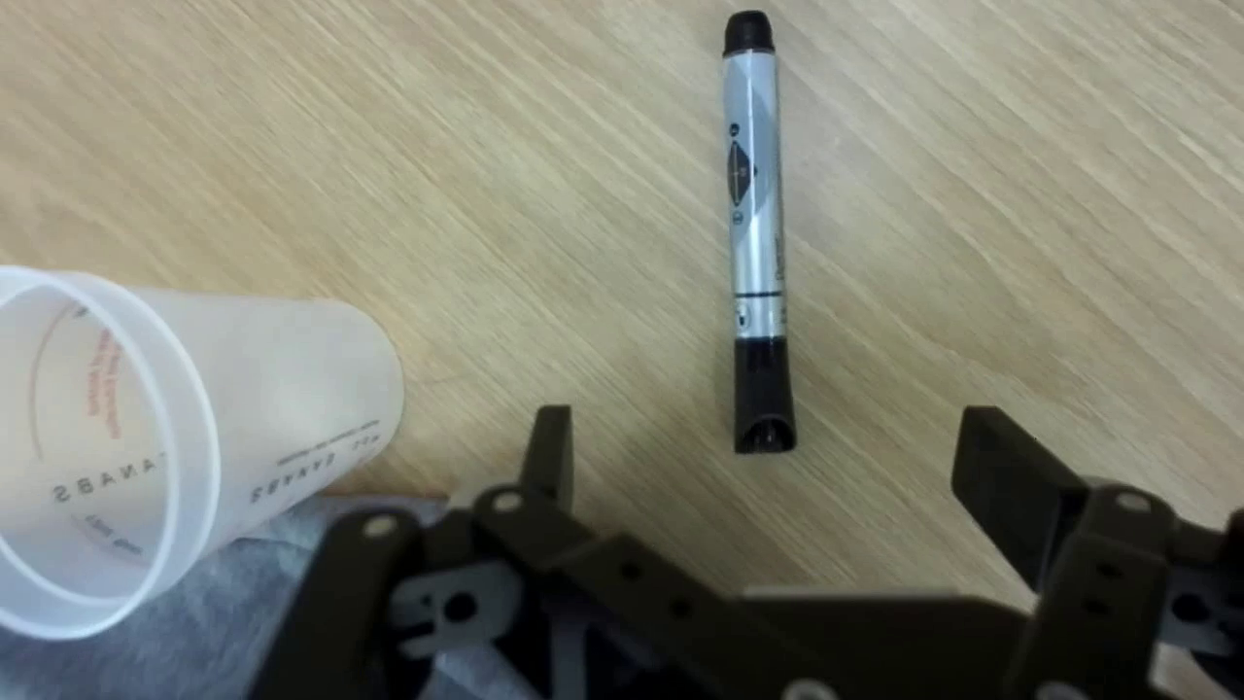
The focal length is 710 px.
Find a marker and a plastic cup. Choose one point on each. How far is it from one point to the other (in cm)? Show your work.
Marker: pixel (753, 154), depth ≈ 21.1 cm
Plastic cup: pixel (196, 404), depth ≈ 17.0 cm
Gap in the image plane ≈ 15.7 cm
Depth gap = 21.1 - 17.0 = 4.1 cm
Distance = sqrt(gap in the image plane^2 + depth gap^2) = sqrt(15.7^2 + 4.1^2) = 16.2 cm
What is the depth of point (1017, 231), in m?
0.209
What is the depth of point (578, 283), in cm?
24.5
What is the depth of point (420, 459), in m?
0.270
